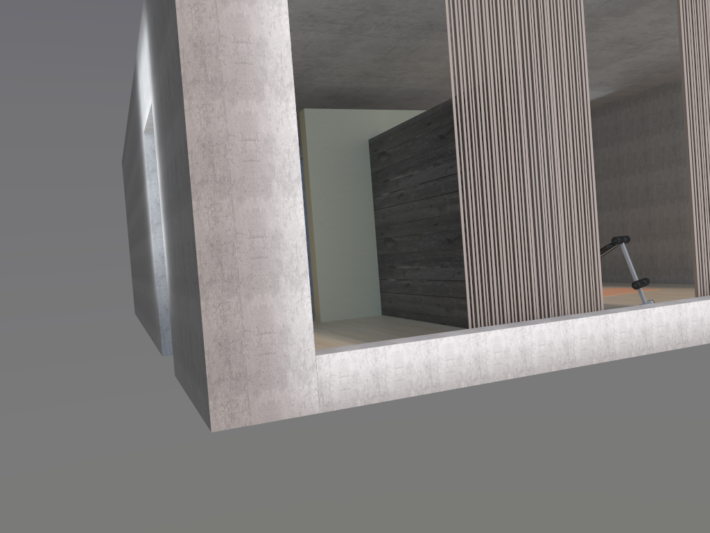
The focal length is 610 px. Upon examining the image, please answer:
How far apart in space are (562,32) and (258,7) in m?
2.18

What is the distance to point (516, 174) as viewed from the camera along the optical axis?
13.3 ft

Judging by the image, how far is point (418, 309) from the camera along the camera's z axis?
6640 mm

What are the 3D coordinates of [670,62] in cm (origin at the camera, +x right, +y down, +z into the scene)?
(378, -244, 738)

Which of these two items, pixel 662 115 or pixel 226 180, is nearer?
pixel 226 180

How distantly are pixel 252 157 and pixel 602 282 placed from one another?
8044mm

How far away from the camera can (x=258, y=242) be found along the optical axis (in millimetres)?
3178

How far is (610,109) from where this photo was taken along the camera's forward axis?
31.0 feet

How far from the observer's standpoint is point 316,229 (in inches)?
285

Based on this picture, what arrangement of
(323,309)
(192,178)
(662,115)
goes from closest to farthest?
(192,178) < (323,309) < (662,115)

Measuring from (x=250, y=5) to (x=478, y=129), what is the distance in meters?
1.62

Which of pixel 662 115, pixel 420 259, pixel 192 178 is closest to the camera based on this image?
pixel 192 178

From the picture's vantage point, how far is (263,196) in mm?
3189

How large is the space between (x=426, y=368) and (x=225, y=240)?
1354 millimetres

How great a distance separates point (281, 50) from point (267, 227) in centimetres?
94

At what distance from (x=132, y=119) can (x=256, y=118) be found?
4.61m

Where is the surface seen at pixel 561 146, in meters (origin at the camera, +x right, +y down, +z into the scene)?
(1.40, -0.82, 4.18)

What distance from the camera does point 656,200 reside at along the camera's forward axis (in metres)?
8.81

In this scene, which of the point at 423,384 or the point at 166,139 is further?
the point at 166,139

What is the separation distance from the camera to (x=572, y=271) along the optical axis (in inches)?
166

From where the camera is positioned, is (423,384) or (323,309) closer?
(423,384)

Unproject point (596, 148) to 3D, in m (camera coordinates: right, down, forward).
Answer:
(3.85, -1.87, 9.79)

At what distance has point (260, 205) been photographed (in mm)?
3181
